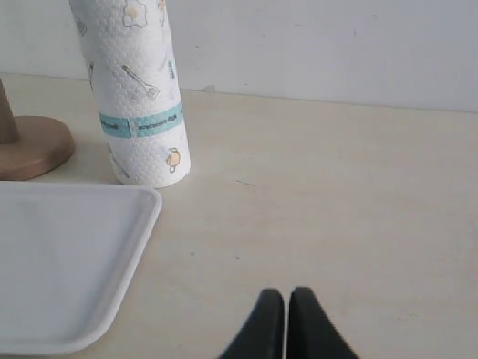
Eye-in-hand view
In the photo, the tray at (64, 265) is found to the left of the gripper.
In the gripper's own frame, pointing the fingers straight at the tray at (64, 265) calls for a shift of 0.183 meters left and 0.108 meters down.
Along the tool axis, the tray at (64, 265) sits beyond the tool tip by 0.231 meters.
